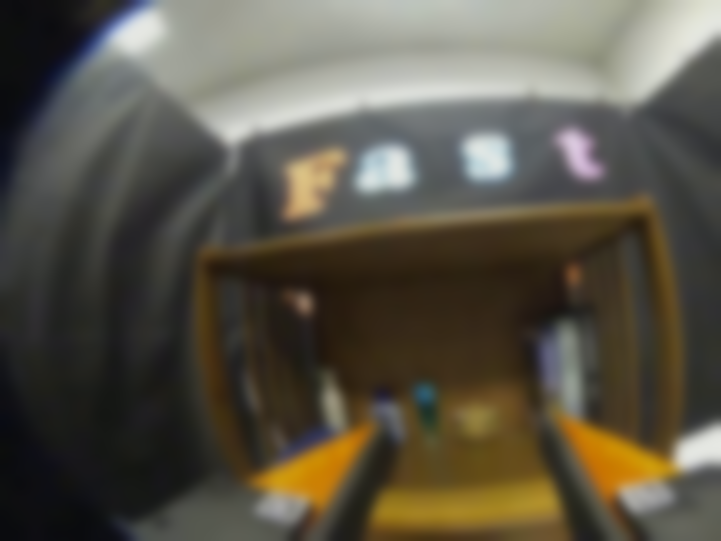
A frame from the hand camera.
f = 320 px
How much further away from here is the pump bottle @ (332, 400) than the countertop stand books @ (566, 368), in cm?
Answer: Something like 19.7 cm.
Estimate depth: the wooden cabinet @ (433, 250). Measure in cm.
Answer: About 41.7 cm.
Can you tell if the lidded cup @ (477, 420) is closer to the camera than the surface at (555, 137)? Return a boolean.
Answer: True
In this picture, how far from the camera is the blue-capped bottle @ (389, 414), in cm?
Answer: Looks like 55.4 cm.
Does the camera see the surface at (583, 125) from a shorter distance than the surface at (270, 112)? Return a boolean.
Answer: True
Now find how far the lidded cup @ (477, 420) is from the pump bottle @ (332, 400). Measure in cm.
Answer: roughly 28.1 cm
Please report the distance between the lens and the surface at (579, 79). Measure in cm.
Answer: I'd say 128.7 cm.
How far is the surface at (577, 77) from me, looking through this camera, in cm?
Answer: Approximately 129.5 cm.
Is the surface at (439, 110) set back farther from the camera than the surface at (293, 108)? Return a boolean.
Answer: False
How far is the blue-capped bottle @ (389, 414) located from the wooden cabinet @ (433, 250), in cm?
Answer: Looks like 37.1 cm.
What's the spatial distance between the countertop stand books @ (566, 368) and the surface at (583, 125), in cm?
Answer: About 138.4 cm.
